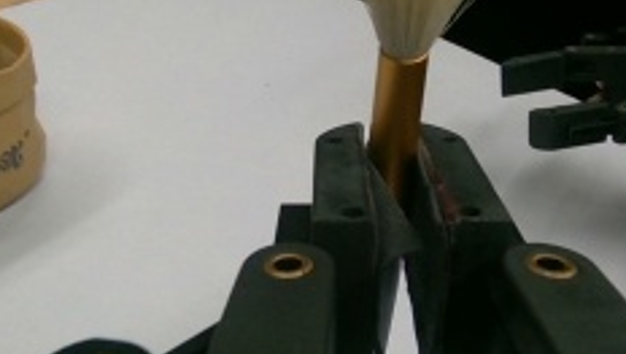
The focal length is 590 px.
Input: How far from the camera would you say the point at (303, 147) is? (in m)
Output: 0.383
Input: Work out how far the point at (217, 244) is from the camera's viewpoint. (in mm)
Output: 307
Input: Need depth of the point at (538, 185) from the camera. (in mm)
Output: 404
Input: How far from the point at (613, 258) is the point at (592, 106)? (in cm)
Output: 11.4
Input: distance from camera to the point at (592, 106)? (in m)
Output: 0.302
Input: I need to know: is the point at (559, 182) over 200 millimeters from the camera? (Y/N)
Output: Y
